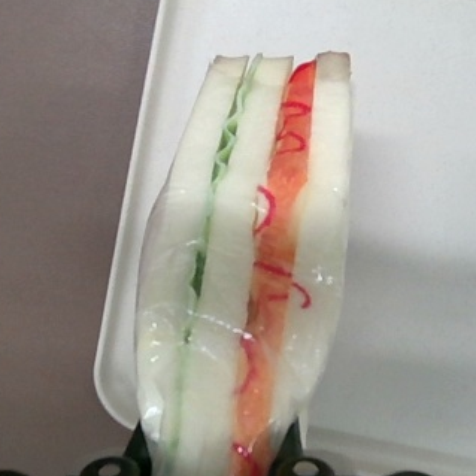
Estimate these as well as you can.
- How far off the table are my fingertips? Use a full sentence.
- The tool tip's height over the table is 14.9 cm.
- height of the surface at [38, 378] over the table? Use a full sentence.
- Measured up from the table, the surface at [38, 378] is at 0.0 cm.
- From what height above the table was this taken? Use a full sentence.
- The camera is 30.0 cm above the table.
